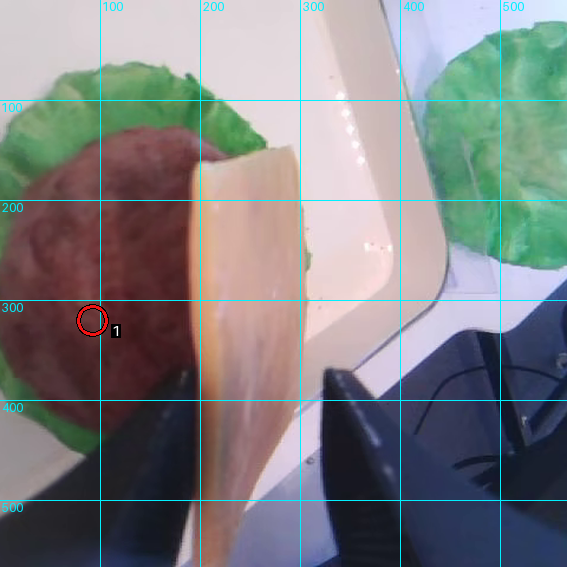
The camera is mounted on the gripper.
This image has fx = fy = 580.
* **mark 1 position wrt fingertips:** Left 4 cm, up 0 cm, forward 3 cm.
